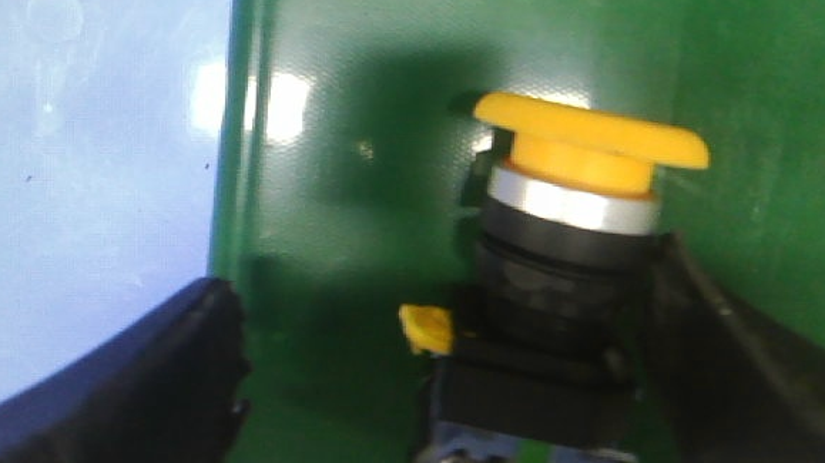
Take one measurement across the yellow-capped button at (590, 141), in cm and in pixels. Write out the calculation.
Real size ~ 1.3 cm
Edges: (581, 188), (597, 111)
Apparent size = sqrt((597 - 581)**2 + (188 - 111)**2) = 79 px
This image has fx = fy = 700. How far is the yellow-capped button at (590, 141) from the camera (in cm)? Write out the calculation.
Distance = focal length * real size / apparent size = 700 * 1.3 / 79 = 11.5 cm
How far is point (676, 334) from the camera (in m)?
0.10
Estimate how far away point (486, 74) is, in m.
0.14
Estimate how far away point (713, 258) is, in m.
0.14
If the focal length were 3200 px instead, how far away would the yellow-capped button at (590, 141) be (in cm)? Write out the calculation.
Distance = focal length * real size / apparent size = 3200 * 1.3 / 79 = 52.7 cm
